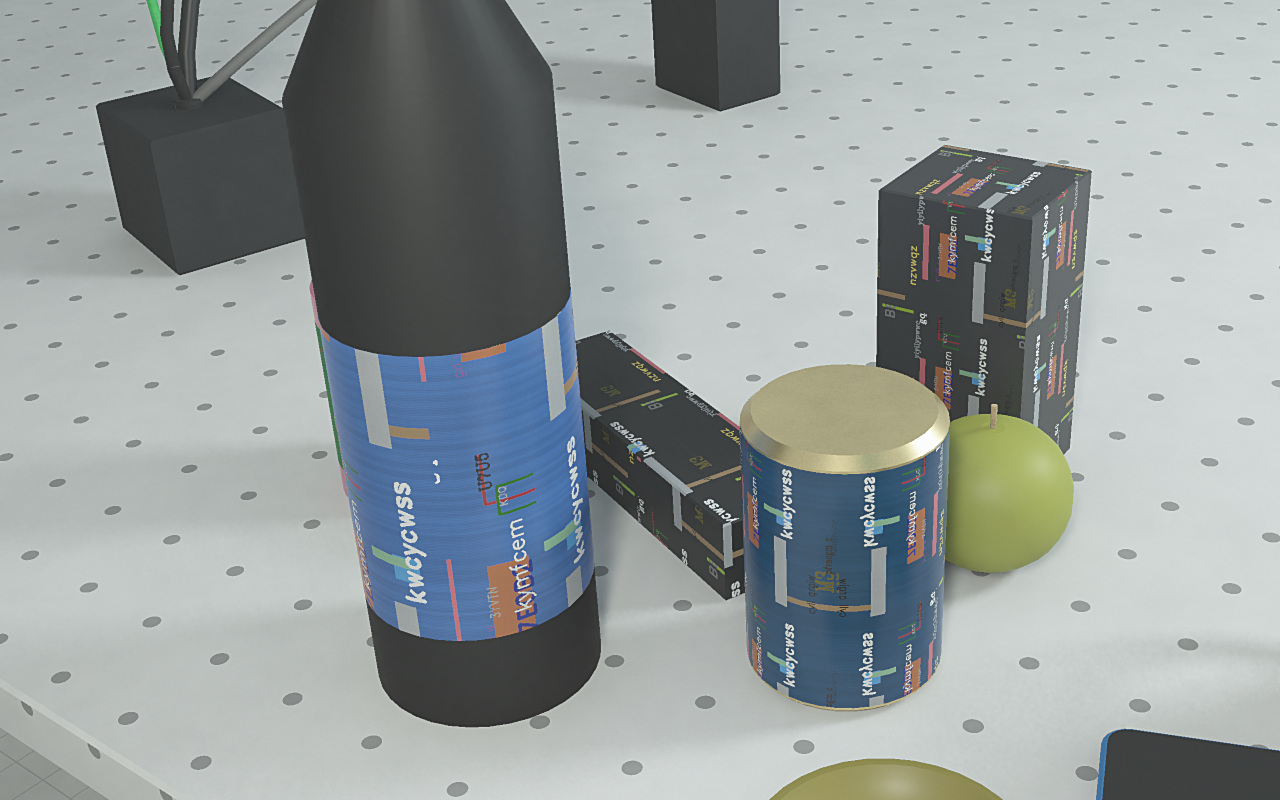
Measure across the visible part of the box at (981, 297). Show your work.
Real size ~ 8.9 cm
Edge pixels: (877, 289), (1080, 305)
Apparent size = sqrt((1080 - 877)**2 + (305 - 289)**2) = 204 px
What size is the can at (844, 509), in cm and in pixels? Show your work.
Real size ~ 12.7 cm
Edge pixels: (844, 364), (844, 711)
Apparent size = 711 - 364 = 347 px
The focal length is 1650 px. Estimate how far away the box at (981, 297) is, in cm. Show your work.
Distance from the camera = focal length * real size / apparent size = 1650 * 8.9 / 204 = 72.0 cm
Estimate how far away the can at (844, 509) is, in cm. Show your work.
Distance from the camera = focal length * real size / apparent size = 1650 * 12.7 / 347 = 60.4 cm
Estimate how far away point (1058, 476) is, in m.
0.651
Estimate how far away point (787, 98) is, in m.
1.217
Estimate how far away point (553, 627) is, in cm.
60.3
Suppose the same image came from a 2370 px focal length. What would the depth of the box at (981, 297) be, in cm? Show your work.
Distance from the camera = focal length * real size / apparent size = 2370 * 8.9 / 204 = 103.4 cm
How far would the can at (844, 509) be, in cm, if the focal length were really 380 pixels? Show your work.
Distance from the camera = focal length * real size / apparent size = 380 * 12.7 / 347 = 13.9 cm
